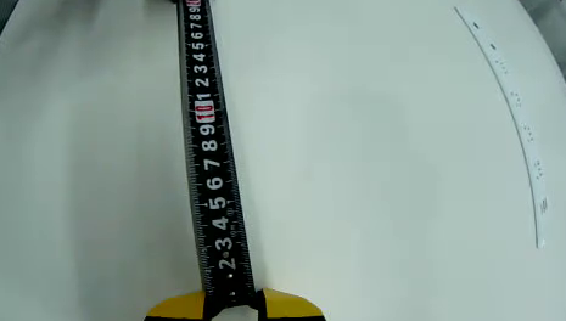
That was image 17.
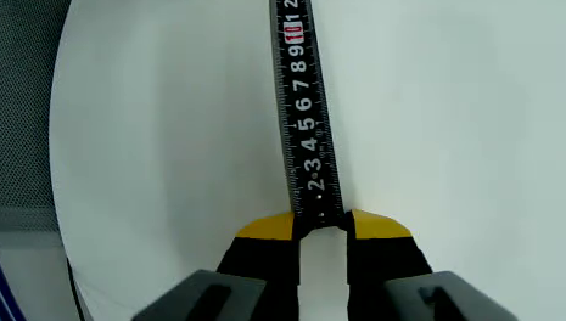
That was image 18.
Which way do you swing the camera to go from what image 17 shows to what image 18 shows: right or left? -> left
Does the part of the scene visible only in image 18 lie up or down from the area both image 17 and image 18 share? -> down
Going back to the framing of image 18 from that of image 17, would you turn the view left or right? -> left
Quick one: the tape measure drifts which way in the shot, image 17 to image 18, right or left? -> right
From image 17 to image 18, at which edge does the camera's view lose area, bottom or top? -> top
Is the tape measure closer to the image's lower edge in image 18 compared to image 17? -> no
